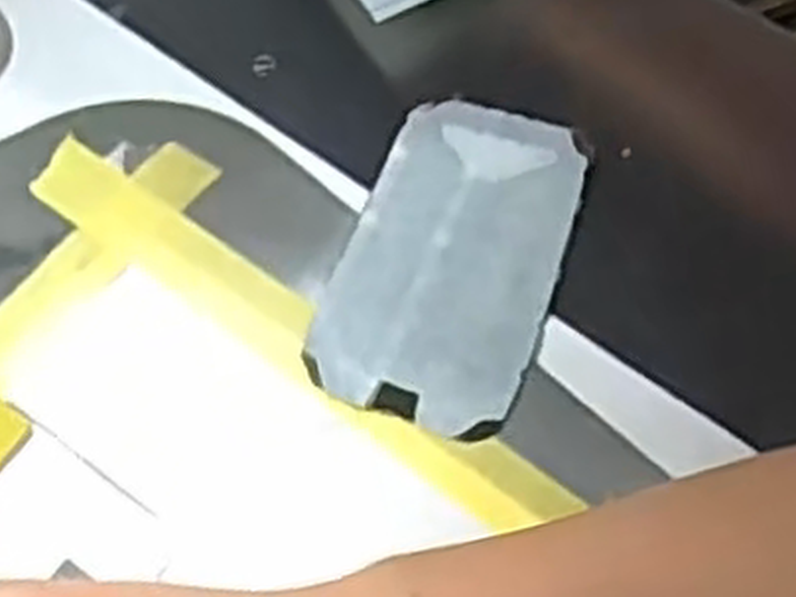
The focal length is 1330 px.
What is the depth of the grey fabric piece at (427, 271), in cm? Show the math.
Edges: (502, 111), (395, 416)
Physical span ≈ 11.0 cm
Span in the image = √((502 - 395)² + (416 - 111)²) = 323 px
Distance = focal length · physical span / span in the image = 1330 · 11.0 / 323 = 45.3 cm
